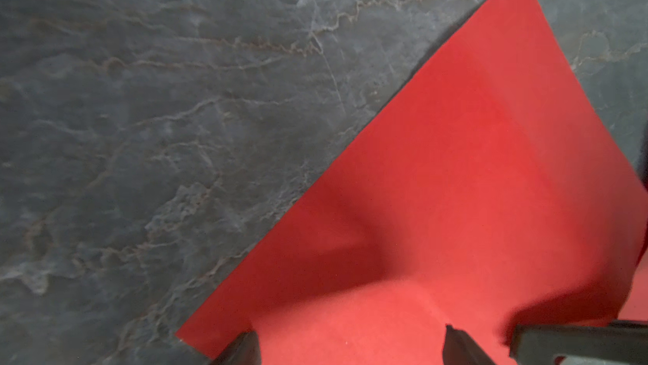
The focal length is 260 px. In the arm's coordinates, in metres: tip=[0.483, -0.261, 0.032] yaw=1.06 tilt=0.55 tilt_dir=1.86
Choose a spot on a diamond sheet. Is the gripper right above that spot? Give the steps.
Diamond sheet: at (434, 202)
Spot straight below the gripper: (333, 330)
Error right in the picture ≈ 0.047 m
Error up in the picture ≈ 0.048 m
Picture right, in the arm's axes = (cos(yaw), sin(yaw)) = (cos(1.06), sin(1.06)) = (0.489, 0.872)
Picture up, in the arm's axes = (-sin(yaw), cos(yaw)) = (-0.872, 0.489)
Move = error right * picture right + error up * picture up = 0.047 * (0.489, 0.872) + 0.048 * (-0.872, 0.489) = (-0.019, 0.064) m
New position = tip + move = (0.483, -0.261) + (-0.019, 0.064) = (0.464, -0.197) m
Length of the move = sqrt((-0.019)^2 + 0.064^2) = 0.067 m
Lined up (within 0.02 m)? 0.067 >= 0.02, so no
